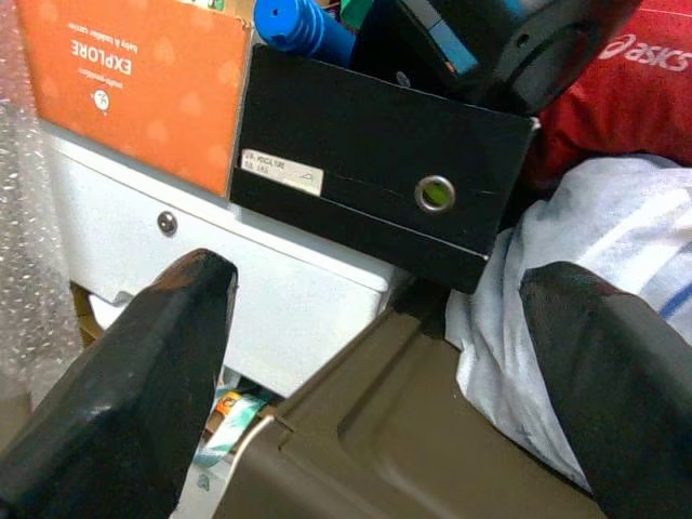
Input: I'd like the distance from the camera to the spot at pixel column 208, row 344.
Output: 0.08 metres
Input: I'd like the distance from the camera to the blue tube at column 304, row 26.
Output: 0.28 metres
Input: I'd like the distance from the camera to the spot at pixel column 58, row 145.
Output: 0.42 metres
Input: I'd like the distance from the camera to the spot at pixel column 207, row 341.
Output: 0.08 metres
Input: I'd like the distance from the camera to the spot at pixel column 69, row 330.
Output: 0.48 metres
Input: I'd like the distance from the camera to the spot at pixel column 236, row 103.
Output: 0.33 metres
